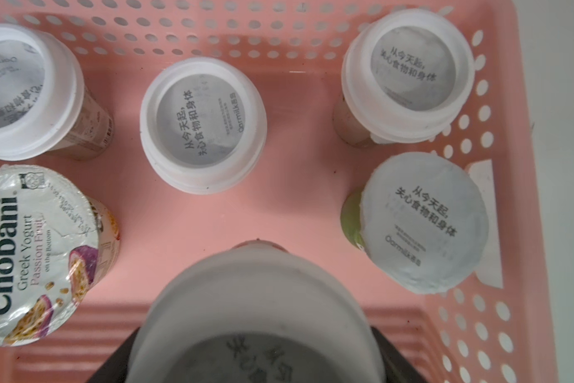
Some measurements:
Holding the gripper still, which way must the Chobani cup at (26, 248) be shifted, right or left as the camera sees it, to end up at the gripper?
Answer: Right.
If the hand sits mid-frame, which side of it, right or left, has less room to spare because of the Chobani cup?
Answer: Left.
